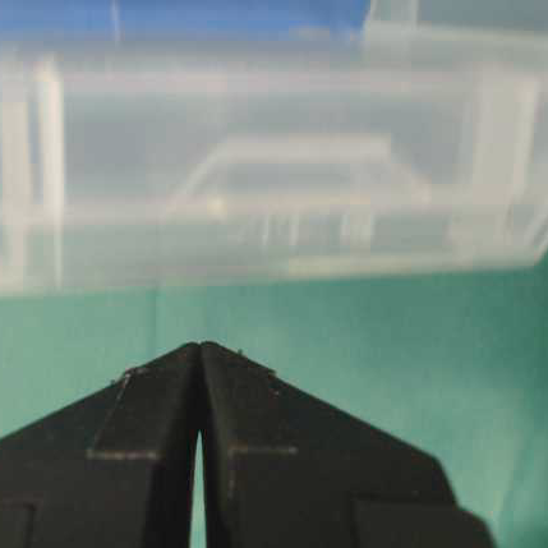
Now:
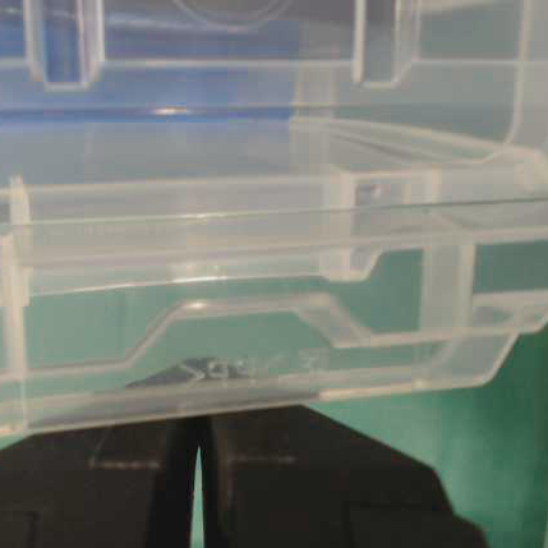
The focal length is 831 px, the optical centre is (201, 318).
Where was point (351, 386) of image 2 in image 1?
moved
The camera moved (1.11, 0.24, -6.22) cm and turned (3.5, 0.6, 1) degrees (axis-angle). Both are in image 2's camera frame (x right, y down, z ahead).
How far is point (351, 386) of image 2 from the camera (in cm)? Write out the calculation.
Match in image 1: it moved, so can't triangulate
Estimated depth ≈ 11.9 cm
